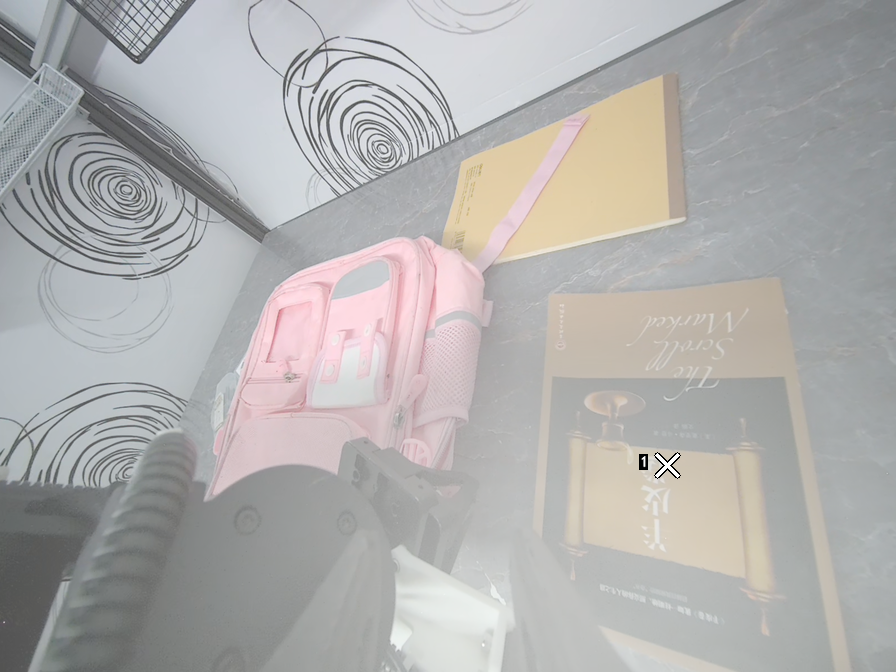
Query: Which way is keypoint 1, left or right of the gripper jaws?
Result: Right.
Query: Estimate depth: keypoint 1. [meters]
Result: 0.228 metres.
